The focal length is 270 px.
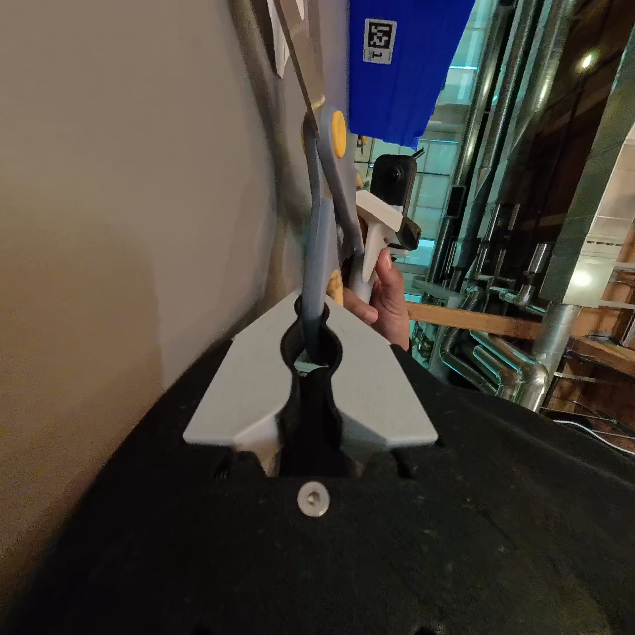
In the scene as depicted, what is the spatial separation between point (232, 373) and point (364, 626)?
62 mm

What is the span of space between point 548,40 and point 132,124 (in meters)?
5.845

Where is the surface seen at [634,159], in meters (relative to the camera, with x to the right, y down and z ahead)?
(2.185, -1.087, 1.838)

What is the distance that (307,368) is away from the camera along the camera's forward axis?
446 millimetres

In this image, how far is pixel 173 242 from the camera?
69mm

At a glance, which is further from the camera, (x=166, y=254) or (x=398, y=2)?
(x=398, y=2)

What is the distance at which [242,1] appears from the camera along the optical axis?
8.1 cm

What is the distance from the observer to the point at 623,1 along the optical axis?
269.7 cm

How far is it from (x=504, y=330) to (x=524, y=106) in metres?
3.420

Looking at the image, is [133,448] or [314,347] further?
[314,347]

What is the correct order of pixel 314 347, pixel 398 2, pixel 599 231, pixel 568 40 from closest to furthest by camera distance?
1. pixel 314 347
2. pixel 398 2
3. pixel 599 231
4. pixel 568 40

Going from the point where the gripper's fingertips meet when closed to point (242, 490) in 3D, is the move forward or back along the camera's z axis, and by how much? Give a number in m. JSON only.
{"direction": "back", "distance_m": 0.101}

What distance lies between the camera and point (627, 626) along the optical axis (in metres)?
0.144

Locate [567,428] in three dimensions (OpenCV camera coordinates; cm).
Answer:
(23.7, 10.5, 25.2)

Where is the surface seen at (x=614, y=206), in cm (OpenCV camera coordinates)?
(214.3, -80.1, 192.4)

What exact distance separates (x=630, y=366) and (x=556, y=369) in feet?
1.472

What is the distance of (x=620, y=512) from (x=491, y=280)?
432.0 cm

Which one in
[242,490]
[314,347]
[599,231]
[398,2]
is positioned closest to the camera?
[242,490]

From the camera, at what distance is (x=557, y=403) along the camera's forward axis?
2.820 meters

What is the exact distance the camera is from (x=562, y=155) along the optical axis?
3164 millimetres

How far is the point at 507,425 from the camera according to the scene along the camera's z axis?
0.784 feet

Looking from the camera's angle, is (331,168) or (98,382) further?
(331,168)

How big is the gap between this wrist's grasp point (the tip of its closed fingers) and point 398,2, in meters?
0.277

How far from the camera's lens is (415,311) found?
9.392 feet

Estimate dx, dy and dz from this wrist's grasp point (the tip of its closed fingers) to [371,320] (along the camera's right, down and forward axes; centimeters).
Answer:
(5.0, 1.7, 9.7)

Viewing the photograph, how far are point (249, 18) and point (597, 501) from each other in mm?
317

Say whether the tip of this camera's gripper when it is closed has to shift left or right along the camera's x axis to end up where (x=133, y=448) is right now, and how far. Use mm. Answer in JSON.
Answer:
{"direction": "left", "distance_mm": 43}
